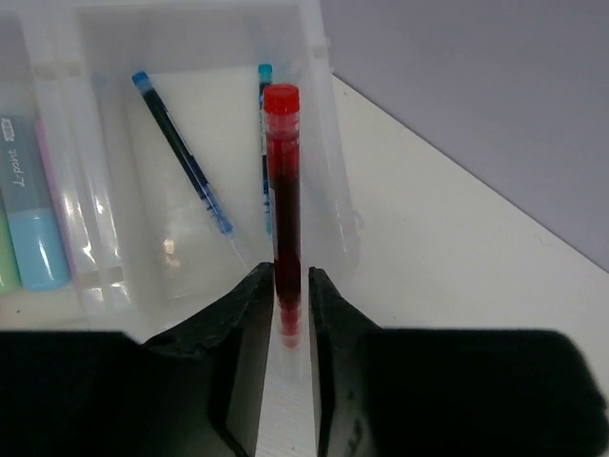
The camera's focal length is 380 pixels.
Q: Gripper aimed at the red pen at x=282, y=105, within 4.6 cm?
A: No
